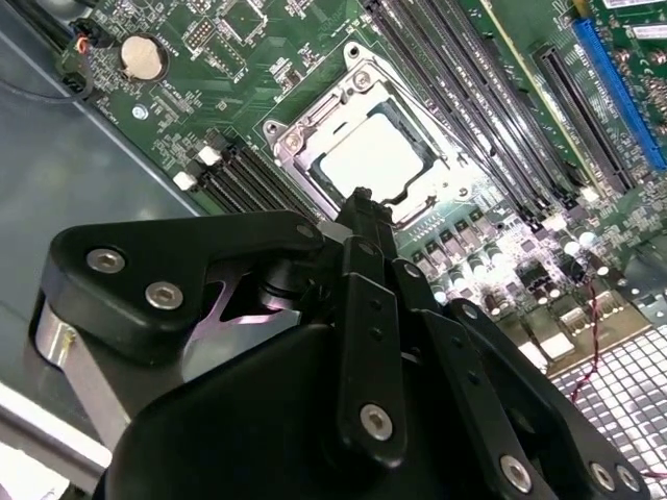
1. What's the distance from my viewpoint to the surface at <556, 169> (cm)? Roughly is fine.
approx. 22 cm
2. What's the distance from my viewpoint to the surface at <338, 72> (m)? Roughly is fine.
approx. 0.20 m
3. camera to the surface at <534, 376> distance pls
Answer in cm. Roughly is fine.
approx. 10 cm
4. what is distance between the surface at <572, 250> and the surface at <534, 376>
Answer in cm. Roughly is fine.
approx. 16 cm
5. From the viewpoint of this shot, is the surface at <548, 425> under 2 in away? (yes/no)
no
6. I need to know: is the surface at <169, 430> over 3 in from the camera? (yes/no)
no
